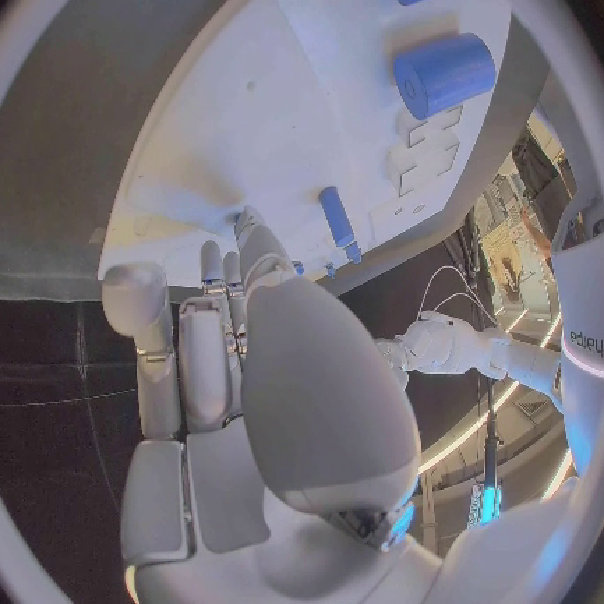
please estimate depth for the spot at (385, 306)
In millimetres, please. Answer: 750 millimetres
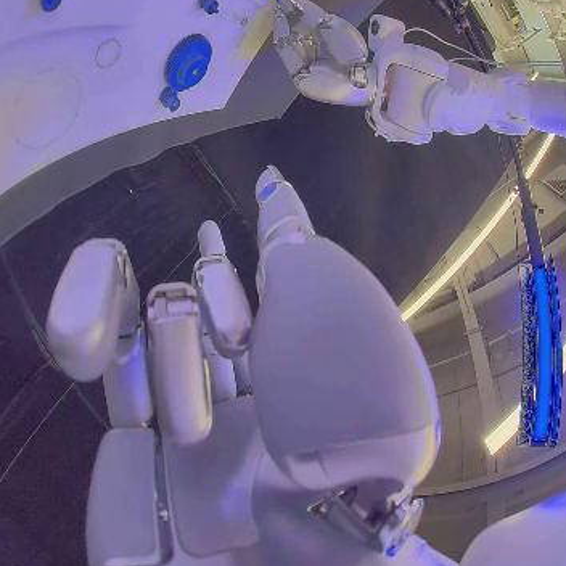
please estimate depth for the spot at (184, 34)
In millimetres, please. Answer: 149 millimetres
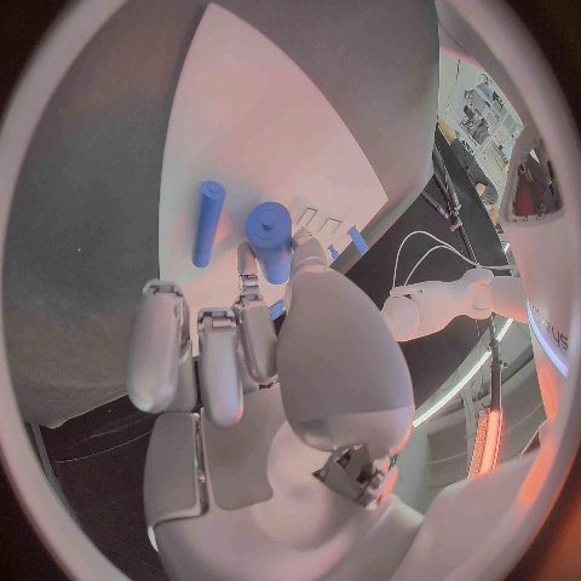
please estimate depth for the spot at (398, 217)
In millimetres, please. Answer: 568 millimetres
